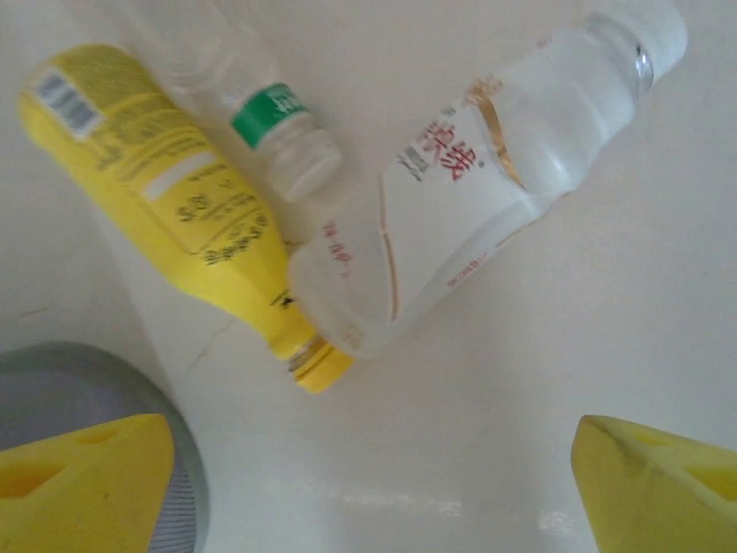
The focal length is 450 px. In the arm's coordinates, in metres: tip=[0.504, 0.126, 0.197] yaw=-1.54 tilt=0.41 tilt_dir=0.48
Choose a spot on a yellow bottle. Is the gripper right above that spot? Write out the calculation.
Yellow bottle: at (93, 108)
Going straight down, the gripper lands at: (419, 323)
Gap right in the picture: about -0.151 m
Gap up in the picture: about 0.100 m
Picture right, in the arm's axes = (cos(yaw), sin(yaw)) = (cos(-1.54), sin(-1.54)) = (0.031, -1.000)
Picture up, in the arm's axes = (-sin(yaw), cos(yaw)) = (1.000, 0.031)
Move = gap right * picture right + gap up * picture up = -0.151 * (0.031, -1.000) + 0.100 * (1.000, 0.031) = (0.095, 0.154) m
Goal = tip + move = (0.504, 0.126) + (0.095, 0.154) = (0.599, 0.280) m
Distance to move = sqrt(0.095^2 + 0.154^2) = 0.181 m
Lined up (within 0.02 m)? 0.181 >= 0.02, so no
